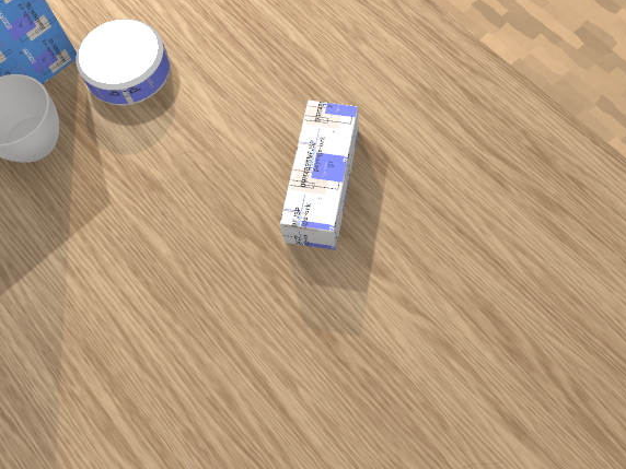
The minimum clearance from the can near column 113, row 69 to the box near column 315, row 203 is 0.15 m.
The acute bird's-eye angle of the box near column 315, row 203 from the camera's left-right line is 79°.
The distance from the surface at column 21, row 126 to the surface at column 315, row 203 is 0.31 m.
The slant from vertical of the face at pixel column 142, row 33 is 90°.
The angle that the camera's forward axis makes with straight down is 23°.
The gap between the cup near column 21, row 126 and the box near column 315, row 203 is 0.23 m.
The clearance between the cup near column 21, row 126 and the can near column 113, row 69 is 0.04 m.
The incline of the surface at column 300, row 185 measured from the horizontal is 0°.
